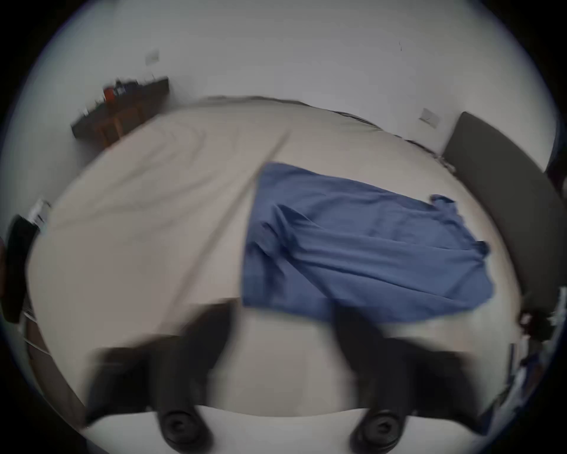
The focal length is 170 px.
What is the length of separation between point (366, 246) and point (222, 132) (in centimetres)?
50.0

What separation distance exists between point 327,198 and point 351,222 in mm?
64

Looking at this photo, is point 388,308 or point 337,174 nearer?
point 388,308

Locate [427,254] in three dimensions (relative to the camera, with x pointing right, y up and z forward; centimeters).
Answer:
(27.5, -5.1, 24.2)

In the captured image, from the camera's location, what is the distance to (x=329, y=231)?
0.790ft

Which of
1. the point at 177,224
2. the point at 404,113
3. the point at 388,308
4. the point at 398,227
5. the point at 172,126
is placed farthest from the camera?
the point at 404,113

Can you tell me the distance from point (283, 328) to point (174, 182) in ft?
1.048

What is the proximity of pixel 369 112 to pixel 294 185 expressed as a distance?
104.5 centimetres

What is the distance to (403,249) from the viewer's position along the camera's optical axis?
242mm

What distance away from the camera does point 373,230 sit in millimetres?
269

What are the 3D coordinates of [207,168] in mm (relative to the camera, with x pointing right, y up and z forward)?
(-162, 127, 321)

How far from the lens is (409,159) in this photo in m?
0.599

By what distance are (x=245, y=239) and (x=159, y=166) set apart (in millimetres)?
310

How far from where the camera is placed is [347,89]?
2.562 feet

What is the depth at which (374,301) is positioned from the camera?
178mm

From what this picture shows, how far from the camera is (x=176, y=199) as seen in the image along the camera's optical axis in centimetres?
25.5

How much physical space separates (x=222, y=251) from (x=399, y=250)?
0.904 feet

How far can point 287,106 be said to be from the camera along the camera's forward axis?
79.6 cm

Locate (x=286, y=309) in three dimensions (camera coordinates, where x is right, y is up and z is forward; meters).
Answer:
(0.003, -0.087, 0.166)

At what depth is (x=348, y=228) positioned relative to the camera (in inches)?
10.36

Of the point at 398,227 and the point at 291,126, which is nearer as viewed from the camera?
the point at 398,227

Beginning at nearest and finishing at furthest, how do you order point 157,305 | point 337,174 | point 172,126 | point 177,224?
1. point 157,305
2. point 177,224
3. point 337,174
4. point 172,126

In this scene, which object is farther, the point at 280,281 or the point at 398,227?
the point at 398,227
